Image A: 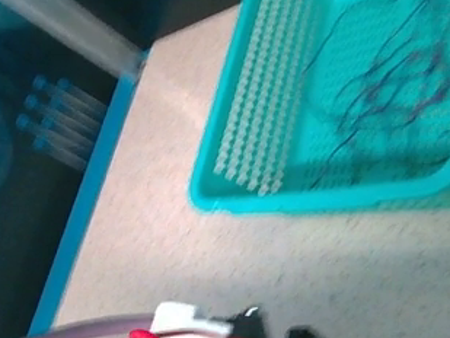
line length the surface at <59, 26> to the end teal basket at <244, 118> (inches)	19.9
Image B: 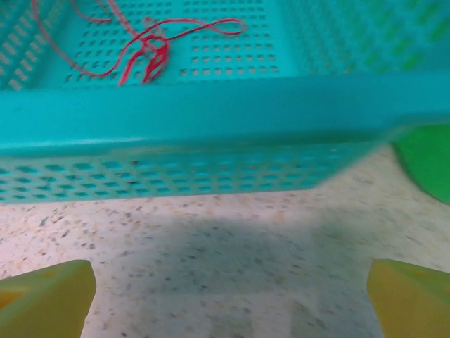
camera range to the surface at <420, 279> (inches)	2.9
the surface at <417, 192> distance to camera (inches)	6.6
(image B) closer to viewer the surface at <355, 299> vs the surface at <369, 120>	surface at <369, 120>
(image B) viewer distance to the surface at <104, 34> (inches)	9.5
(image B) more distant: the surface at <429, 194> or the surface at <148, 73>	surface at <148, 73>
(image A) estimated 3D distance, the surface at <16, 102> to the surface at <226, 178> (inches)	19.2
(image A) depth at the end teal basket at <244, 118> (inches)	22.8
